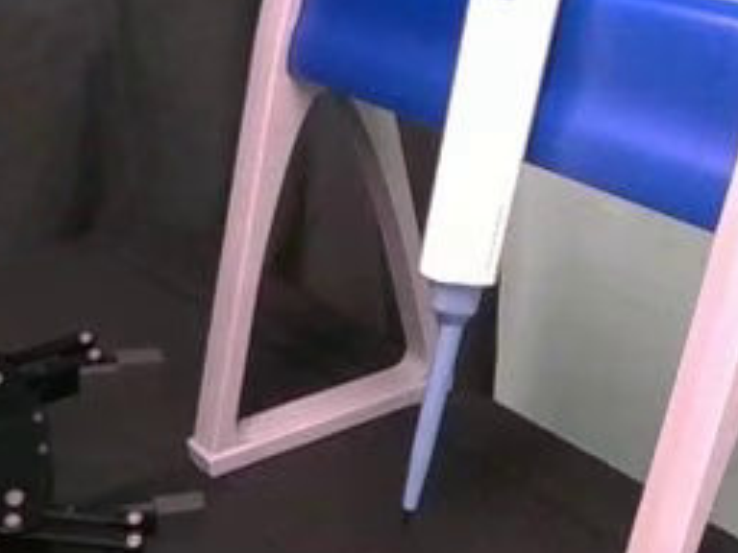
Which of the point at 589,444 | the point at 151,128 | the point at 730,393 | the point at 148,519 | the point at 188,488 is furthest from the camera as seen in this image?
the point at 589,444

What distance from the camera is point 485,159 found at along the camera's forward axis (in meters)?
0.41

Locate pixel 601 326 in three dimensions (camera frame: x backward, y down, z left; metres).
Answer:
(-0.991, 0.045, -0.204)

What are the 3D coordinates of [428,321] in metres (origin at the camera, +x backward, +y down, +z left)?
(-0.662, 0.027, -0.035)

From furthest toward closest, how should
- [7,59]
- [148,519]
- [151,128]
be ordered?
1. [151,128]
2. [7,59]
3. [148,519]

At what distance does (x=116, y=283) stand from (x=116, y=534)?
1.420ft

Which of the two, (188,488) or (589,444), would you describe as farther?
(589,444)

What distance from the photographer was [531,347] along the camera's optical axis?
1067 mm

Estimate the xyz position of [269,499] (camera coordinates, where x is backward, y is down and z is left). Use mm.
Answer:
(-582, 116, 51)

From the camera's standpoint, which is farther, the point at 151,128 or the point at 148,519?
the point at 151,128

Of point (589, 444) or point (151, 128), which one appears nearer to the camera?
point (151, 128)

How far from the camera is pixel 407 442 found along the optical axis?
63.0cm

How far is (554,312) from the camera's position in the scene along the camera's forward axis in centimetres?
103.4

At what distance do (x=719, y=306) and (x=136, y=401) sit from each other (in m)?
0.41

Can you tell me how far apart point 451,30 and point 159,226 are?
506 millimetres

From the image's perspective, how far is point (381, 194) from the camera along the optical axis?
61.7cm

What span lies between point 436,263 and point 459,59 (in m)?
0.07

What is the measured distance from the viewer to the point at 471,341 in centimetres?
98.1

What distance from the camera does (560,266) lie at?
101.2cm

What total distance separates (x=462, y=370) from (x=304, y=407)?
1.159 feet

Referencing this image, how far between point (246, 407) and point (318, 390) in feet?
0.15

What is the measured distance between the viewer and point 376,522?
563 millimetres

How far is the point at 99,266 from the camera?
85.1 centimetres
